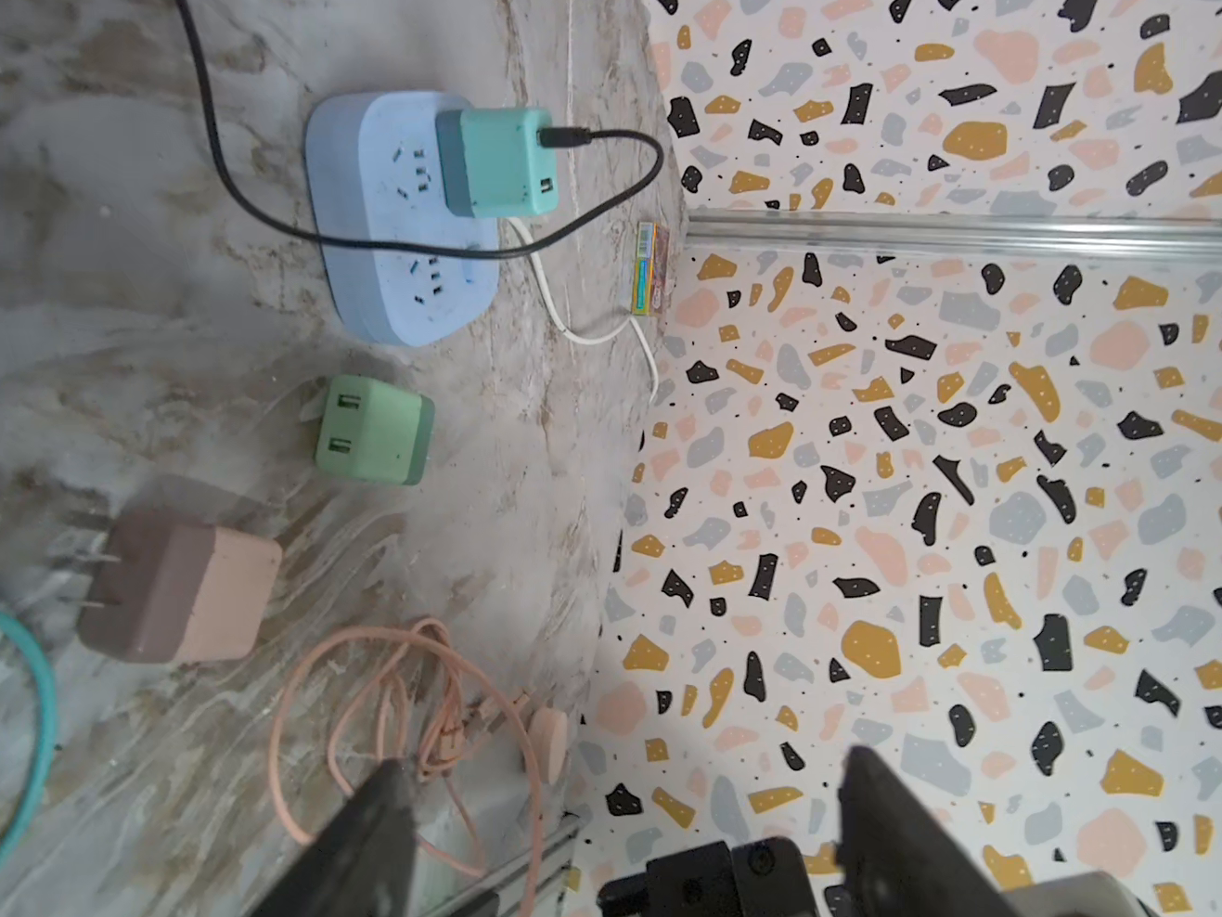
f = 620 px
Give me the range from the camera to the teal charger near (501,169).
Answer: 26.7 cm
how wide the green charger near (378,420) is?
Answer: 4.7 cm
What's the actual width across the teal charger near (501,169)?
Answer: 5.0 cm
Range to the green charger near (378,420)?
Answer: 26.8 cm
